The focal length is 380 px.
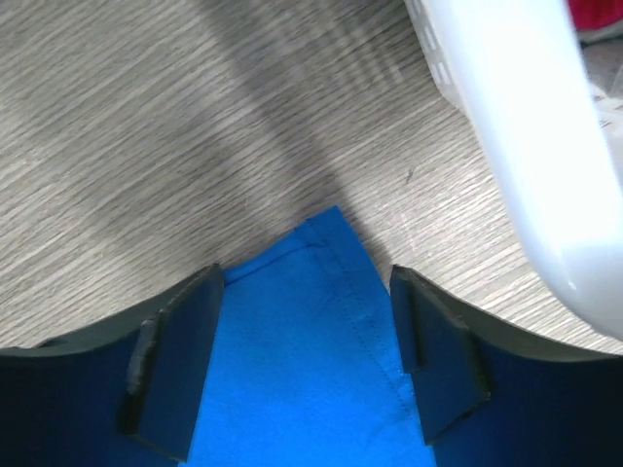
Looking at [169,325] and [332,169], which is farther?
[332,169]

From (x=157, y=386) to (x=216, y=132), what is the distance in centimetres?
8.9

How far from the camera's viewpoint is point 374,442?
18.2 centimetres

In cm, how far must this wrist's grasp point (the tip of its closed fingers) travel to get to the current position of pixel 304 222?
2.2

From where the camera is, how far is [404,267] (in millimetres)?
150

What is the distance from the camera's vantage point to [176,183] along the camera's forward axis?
143 mm

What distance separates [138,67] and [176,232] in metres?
0.06

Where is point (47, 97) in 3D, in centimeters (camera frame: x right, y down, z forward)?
(-9.2, -4.7, 13.1)

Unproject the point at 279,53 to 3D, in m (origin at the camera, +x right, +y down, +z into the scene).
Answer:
(-0.012, -0.064, 0.135)

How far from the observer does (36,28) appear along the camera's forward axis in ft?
0.41

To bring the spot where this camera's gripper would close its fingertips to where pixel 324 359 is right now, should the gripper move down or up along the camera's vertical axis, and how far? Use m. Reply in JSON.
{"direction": "down", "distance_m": 0.038}

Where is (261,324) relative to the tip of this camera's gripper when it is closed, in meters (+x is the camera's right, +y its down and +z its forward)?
(-0.019, 0.021, 0.011)

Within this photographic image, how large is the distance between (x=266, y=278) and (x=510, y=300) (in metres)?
0.11

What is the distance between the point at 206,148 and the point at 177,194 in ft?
0.07

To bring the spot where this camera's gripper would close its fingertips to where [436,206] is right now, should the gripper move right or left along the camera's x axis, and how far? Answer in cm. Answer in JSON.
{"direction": "right", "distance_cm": 5.3}

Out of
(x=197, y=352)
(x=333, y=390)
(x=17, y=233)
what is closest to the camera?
(x=197, y=352)

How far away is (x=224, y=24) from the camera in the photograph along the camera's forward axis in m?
0.13

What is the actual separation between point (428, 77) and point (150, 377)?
134mm

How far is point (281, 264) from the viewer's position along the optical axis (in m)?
0.15

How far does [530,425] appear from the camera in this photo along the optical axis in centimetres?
6.1

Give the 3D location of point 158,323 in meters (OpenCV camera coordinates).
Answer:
(-0.037, 0.022, 0.090)

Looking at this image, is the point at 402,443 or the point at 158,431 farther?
the point at 402,443

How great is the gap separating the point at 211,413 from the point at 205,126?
123mm

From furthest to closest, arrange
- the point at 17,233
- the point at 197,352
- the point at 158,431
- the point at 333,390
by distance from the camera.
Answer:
the point at 333,390
the point at 17,233
the point at 197,352
the point at 158,431

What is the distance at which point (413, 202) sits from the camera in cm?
15.4

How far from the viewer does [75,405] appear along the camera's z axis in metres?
0.06

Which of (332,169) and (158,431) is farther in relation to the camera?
(332,169)
